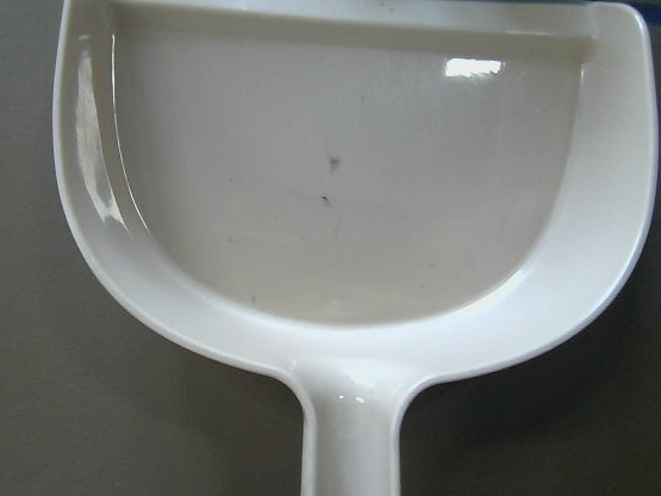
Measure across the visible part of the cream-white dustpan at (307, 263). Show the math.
Real size ≈ 21.8 cm
Opposite edges: (81, 248), (620, 286)
Size in pixels = sqrt((620 - 81)^2 + (286 - 248)^2) = 540 px
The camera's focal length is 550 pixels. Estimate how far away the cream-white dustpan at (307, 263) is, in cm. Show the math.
Distance = focal length * real size / size in pixels = 550 * 21.8 / 540 = 22.2 cm
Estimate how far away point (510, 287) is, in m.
0.241
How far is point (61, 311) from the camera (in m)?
0.239
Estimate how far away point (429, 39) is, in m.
0.248
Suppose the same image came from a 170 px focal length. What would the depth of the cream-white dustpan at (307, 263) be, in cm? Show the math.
Distance = focal length * real size / size in pixels = 170 * 21.8 / 540 = 6.9 cm
